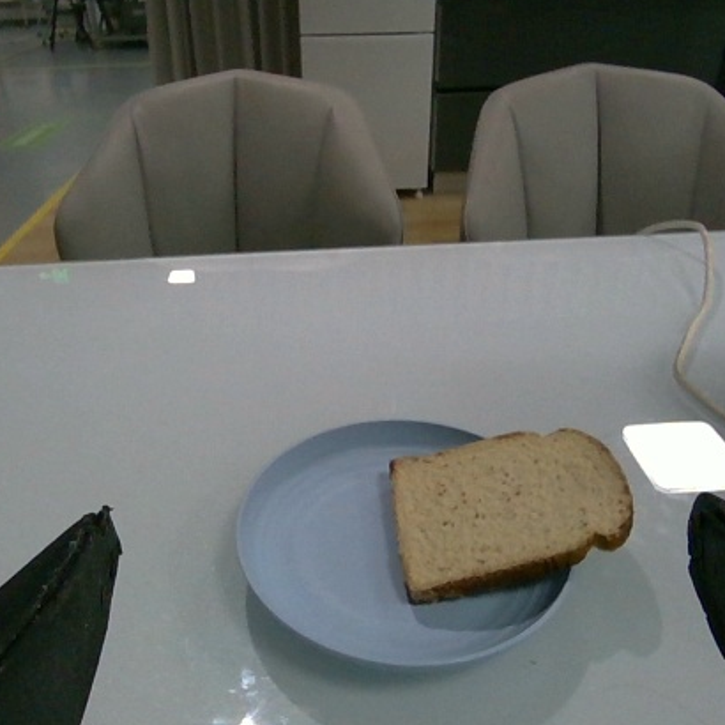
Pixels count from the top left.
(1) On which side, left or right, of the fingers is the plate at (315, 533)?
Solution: Left
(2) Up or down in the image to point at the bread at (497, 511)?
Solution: Down
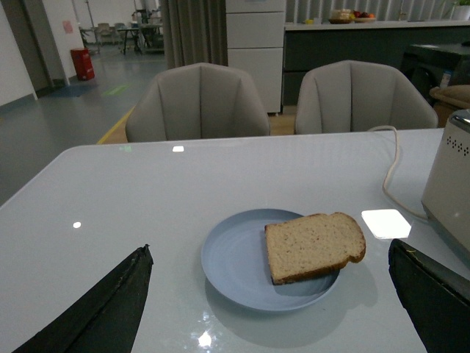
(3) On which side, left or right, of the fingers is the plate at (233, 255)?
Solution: Left
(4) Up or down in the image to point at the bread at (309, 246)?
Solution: Down
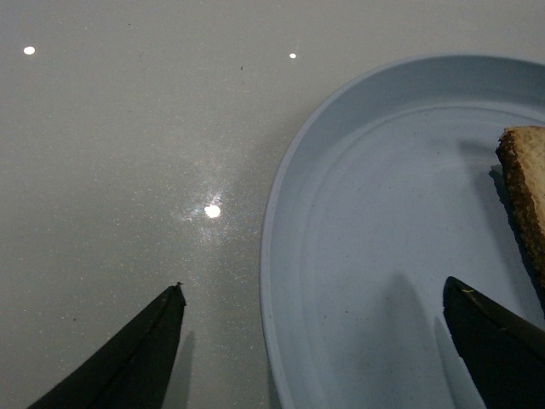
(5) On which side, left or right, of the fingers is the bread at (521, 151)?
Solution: Right
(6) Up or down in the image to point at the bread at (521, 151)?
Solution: Up
